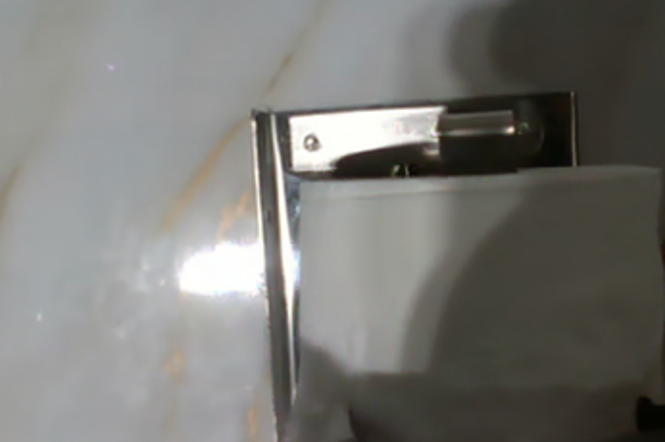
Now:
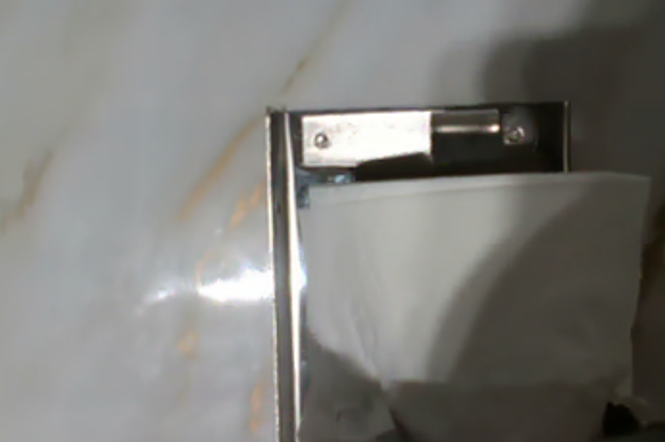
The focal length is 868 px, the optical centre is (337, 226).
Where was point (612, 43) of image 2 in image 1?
[617, 26]
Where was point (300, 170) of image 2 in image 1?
[290, 175]
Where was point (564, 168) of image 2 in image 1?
[572, 162]
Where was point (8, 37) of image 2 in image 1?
out of view
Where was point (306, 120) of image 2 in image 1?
[294, 121]
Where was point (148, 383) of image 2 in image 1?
[135, 409]
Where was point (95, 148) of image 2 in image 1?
[66, 160]
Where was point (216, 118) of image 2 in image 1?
[195, 122]
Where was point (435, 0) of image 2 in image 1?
out of view
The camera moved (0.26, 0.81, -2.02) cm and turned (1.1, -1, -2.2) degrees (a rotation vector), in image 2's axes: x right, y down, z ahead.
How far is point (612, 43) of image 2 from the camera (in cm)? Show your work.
Match in image 1: (617, 26)
Lens distortion: small
With the camera's turn undone = (617, 26) rotated by (-1.1, 1, 2.2) degrees = (640, 54)
Disparity in x = 640 - 612 = 28 px
Pixels from centre = 640 - 337 = 303 px
Depth = (focal length * move right - pixels from centre * move ahead) / disparity = (868 * 0.26 - 303 * (-2.02)) / 28 = (225.68 - (-612.06)) / 28 = 837.74 / 28 = 29.9 cm
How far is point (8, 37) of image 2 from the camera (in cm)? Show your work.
Match in image 1: out of view, so can't triangulate
Depth by eye ~ 30.4 cm
